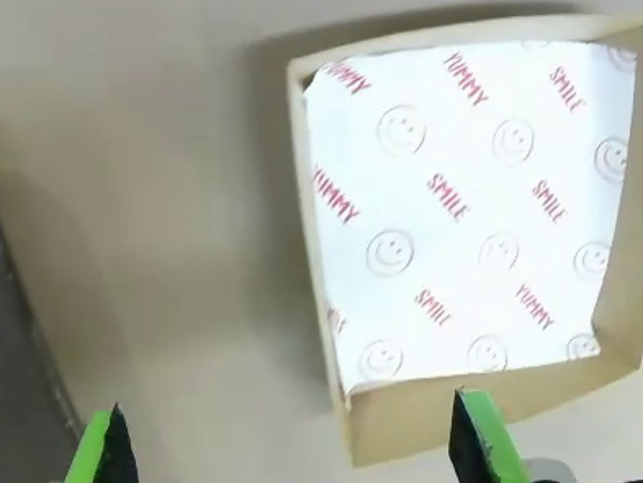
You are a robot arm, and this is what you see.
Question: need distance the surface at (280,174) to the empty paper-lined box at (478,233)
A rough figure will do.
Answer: 80 millimetres

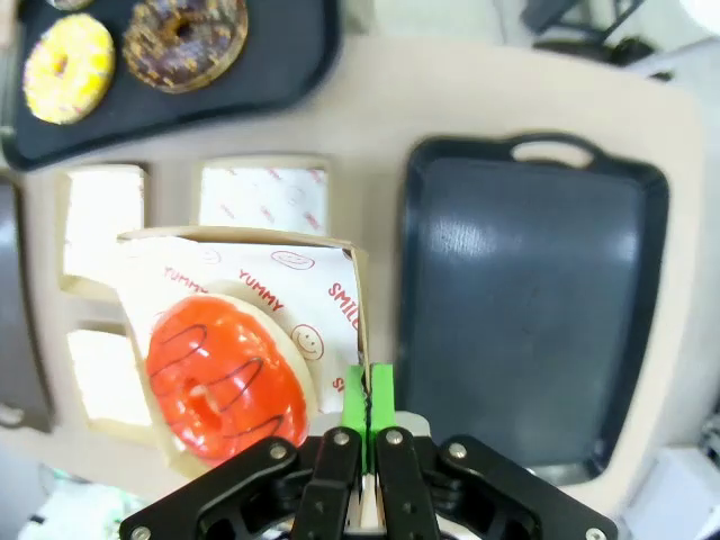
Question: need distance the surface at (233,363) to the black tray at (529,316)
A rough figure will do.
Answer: 341 millimetres

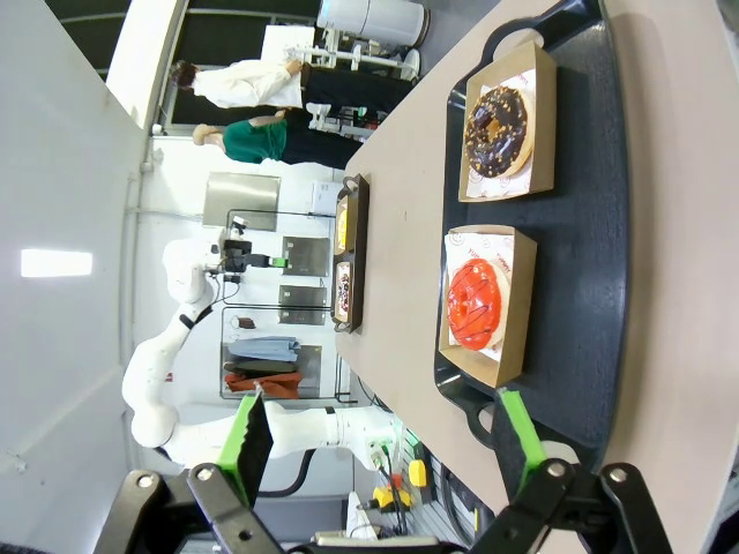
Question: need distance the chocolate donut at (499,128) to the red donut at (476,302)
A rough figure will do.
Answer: 168 millimetres

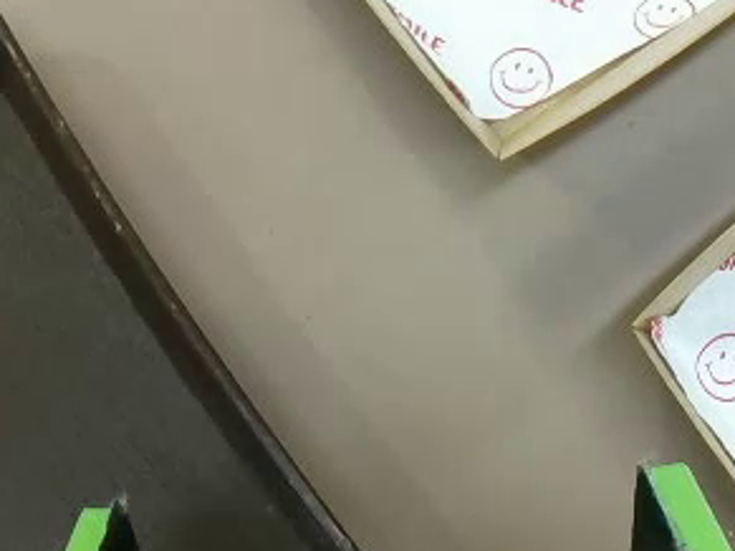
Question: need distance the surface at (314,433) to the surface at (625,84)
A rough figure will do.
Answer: 127 millimetres

